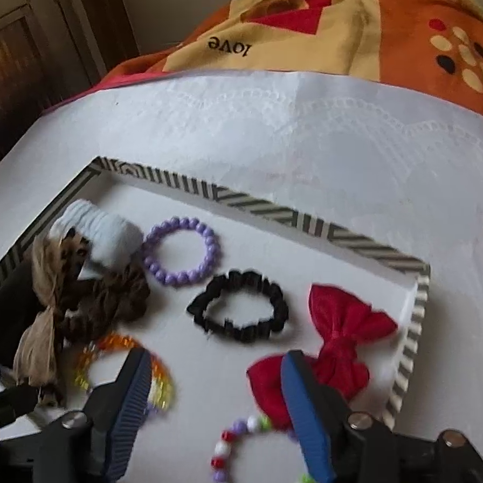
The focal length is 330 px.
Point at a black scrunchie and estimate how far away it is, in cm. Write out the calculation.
Pixel: (235, 281)
Endpoints: (206, 286), (280, 332)
Size in pixels = √((280 - 206)² + (332 - 286)²) = 87 px
Physical size ≈ 6.3 cm
Depth = focal length × physical size / size in pixels = 330 × 6.3 / 87 = 23.9 cm
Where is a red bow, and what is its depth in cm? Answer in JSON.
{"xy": [343, 321], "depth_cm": 20.8}
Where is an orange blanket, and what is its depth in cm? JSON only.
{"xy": [367, 16], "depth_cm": 30.8}
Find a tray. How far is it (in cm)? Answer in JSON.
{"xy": [298, 250], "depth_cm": 26.1}
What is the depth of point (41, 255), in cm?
23.8
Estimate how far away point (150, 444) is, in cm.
19.6
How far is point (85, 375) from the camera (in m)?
0.227
